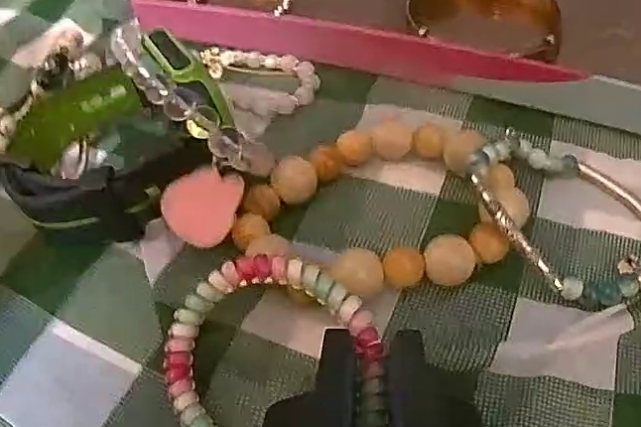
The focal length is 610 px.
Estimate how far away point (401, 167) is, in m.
0.177
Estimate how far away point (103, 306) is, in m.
0.146
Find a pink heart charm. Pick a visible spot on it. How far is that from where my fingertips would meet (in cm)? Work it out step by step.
Where the fingertips would meet: at (380, 358), depth ~ 12.9 cm
Pink heart charm: at (200, 208), depth ~ 15.0 cm
Forward = object depth - fingertip depth = 15.0 - 12.9 = 2.1 cm
Right of the fingertips ~ -4.5 cm
Down from the fingertips ~ -3.2 cm
Total distance = sqrt(forward**2 + right**2 + down**2) = sqrt(2.1**2 + (-4.5)**2 + (-3.2)**2) = 5.9 cm
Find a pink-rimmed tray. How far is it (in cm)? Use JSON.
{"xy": [339, 39], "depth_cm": 20.4}
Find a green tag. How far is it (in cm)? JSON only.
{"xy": [76, 113], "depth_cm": 15.0}
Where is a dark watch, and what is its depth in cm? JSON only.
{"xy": [81, 203], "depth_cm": 14.4}
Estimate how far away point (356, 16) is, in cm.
24.3
